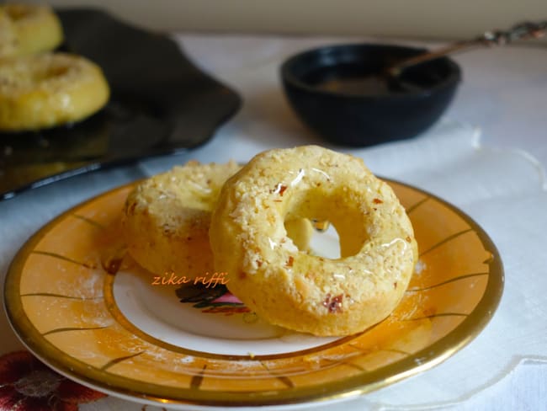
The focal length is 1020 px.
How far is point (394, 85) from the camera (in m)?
0.59
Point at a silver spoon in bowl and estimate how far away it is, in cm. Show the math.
Position in the image: (472, 44)
Endpoints: (385, 71), (546, 24)
Apparent size = sqrt((546 - 385)^2 + (71 - 24)^2) = 168 px
Physical size ≈ 9.8 cm
Distance = focal length * physical size / apparent size = 1020 * 9.8 / 168 = 59.5 cm
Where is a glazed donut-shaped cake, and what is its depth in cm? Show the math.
Position in the image: (302, 272)
Endpoints: (221, 193), (405, 289)
Apparent size = sqrt((405 - 221)^2 + (289 - 193)^2) = 208 px
Physical size ≈ 8.2 cm
Distance = focal length * physical size / apparent size = 1020 * 8.2 / 208 = 40.2 cm
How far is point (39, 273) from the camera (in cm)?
42.6
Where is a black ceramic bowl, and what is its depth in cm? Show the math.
Position in the image: (367, 93)
Endpoints: (284, 89), (453, 94)
Apparent size = sqrt((453 - 284)^2 + (94 - 89)^2) = 169 px
Physical size ≈ 9.5 cm
Distance = focal length * physical size / apparent size = 1020 * 9.5 / 169 = 57.3 cm
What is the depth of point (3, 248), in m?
0.48
